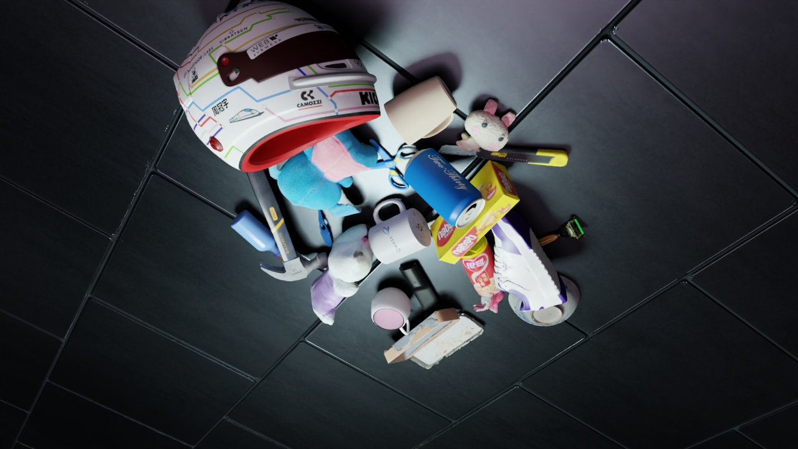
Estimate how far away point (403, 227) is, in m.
1.107
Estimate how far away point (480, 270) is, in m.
1.146
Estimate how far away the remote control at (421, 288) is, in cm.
127.7
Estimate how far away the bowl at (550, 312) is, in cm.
122.9
